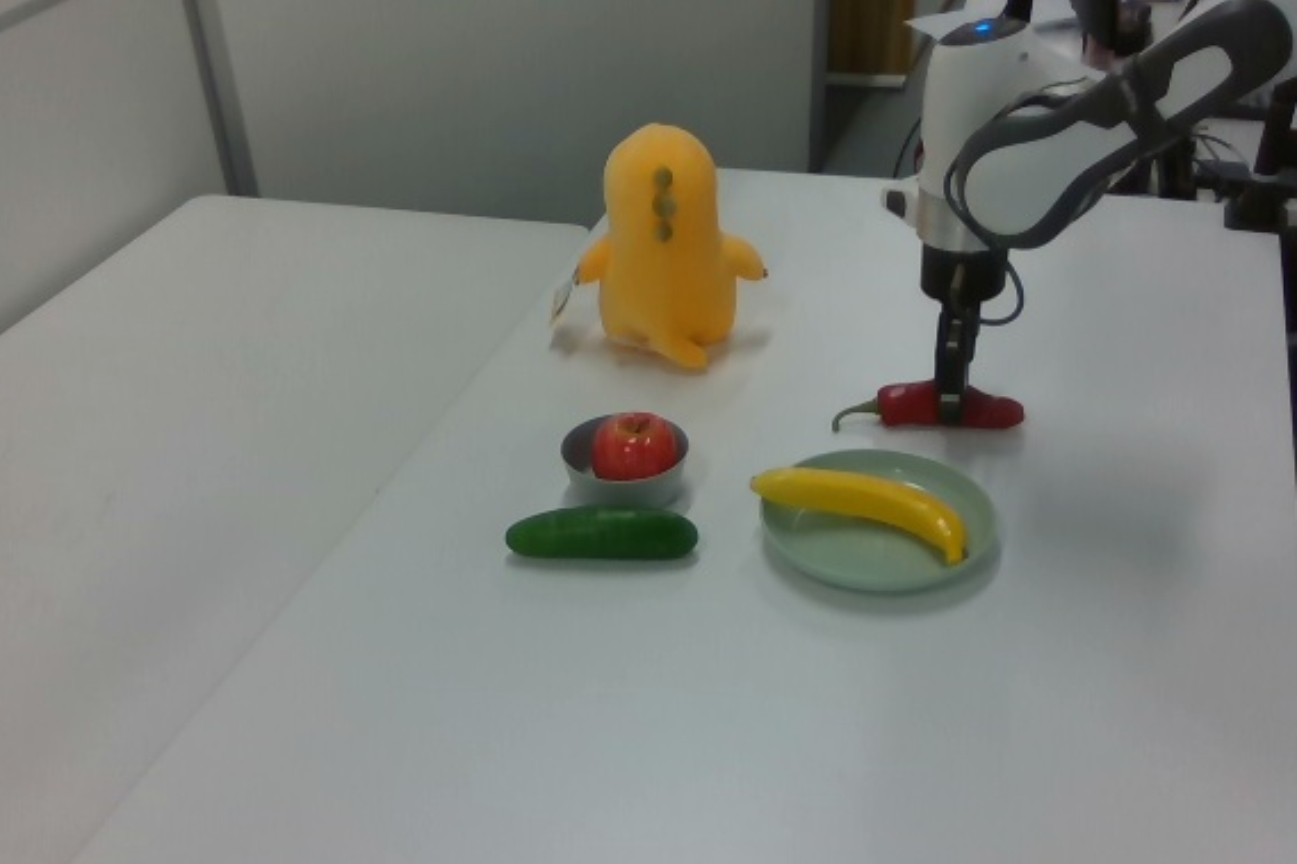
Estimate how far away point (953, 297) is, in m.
1.23
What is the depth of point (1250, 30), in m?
0.91
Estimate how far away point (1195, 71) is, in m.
0.94
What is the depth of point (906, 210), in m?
1.24
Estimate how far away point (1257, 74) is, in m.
0.92
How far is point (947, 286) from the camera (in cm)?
122.9
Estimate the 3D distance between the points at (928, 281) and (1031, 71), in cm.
20.5
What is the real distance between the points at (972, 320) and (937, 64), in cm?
23.9
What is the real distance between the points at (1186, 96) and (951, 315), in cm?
32.1
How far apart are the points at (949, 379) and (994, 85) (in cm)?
27.3
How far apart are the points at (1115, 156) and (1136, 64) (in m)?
0.06
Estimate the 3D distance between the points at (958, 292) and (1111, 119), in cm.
26.1
